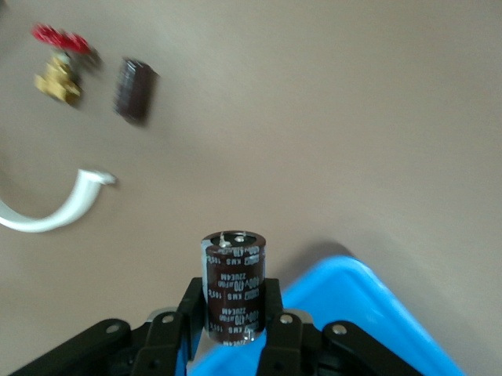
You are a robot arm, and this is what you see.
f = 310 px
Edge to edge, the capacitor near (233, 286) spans 2.7 cm.
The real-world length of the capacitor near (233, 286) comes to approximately 5.1 cm.
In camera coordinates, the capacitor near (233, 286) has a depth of 13.1 cm.
